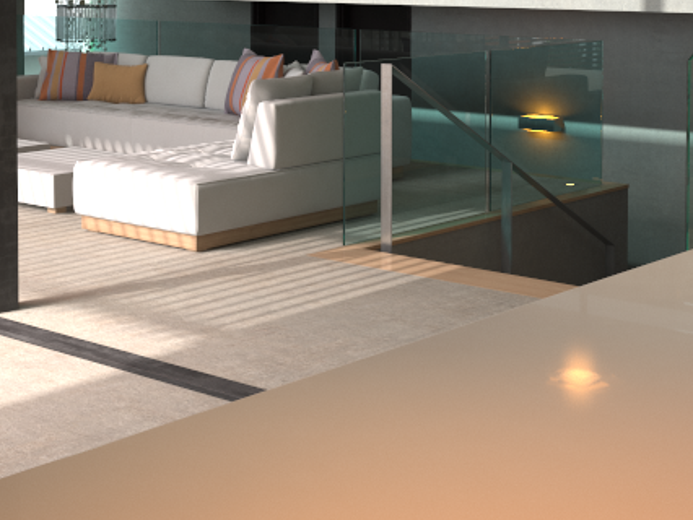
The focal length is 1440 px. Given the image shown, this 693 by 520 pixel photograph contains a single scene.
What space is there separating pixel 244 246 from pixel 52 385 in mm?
2502

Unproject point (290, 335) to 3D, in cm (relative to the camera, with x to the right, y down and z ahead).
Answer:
(-23, 30, 600)

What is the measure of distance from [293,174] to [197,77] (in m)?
3.08

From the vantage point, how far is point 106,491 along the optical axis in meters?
1.80

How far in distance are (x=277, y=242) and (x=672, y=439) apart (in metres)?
5.90

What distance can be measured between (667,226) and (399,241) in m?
3.63

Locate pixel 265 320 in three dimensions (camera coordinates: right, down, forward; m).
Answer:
(-0.34, 0.25, 6.22)

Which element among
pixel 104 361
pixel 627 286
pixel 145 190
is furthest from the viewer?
pixel 145 190

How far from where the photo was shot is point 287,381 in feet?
17.7

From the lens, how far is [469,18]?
11.7 m

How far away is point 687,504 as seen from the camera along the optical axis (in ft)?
5.86

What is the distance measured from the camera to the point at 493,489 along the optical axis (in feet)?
5.99

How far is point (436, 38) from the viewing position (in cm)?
1054

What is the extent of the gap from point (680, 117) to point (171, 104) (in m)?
3.83

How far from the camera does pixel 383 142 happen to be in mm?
7628

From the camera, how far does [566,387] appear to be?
2.24 meters

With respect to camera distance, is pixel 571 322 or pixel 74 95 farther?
pixel 74 95

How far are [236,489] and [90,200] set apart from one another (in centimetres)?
632

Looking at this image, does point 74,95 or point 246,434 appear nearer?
point 246,434

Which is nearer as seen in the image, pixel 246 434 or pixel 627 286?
pixel 246 434

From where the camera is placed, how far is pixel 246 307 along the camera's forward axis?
253 inches

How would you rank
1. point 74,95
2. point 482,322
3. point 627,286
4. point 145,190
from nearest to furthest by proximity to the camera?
point 482,322
point 627,286
point 145,190
point 74,95

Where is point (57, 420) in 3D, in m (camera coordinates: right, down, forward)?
(-0.98, 0.53, 4.99)
